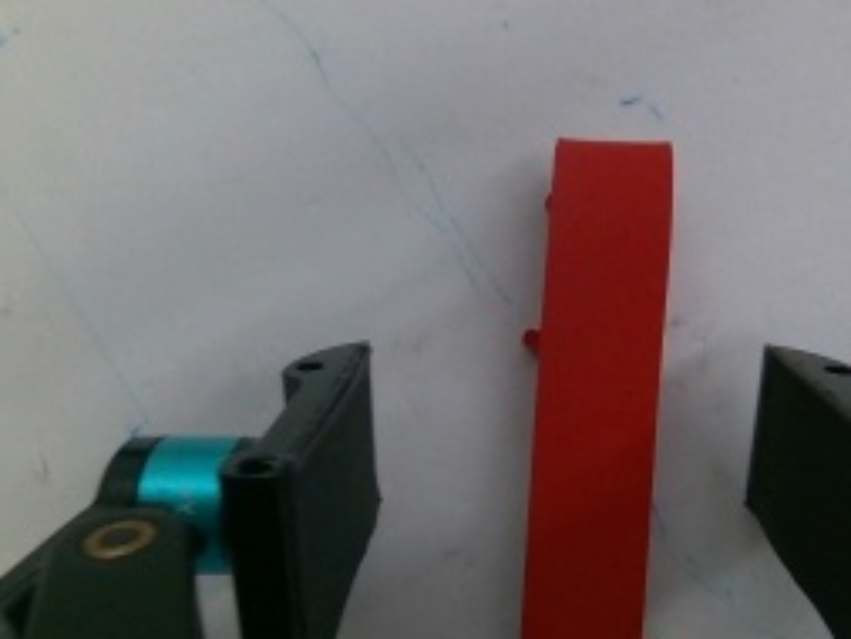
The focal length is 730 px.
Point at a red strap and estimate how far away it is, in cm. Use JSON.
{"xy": [610, 203], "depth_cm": 9.8}
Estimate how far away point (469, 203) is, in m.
0.114
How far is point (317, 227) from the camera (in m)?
0.114
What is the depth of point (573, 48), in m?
0.116
